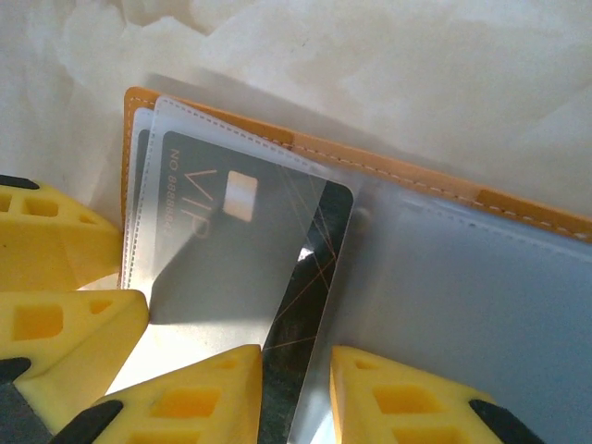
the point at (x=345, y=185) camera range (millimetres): 83
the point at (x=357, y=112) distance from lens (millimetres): 86
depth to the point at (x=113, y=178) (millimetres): 130
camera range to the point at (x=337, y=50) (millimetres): 86
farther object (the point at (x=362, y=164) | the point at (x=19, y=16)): point at (x=19, y=16)
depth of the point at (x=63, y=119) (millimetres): 138
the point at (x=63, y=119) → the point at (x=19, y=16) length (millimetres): 45
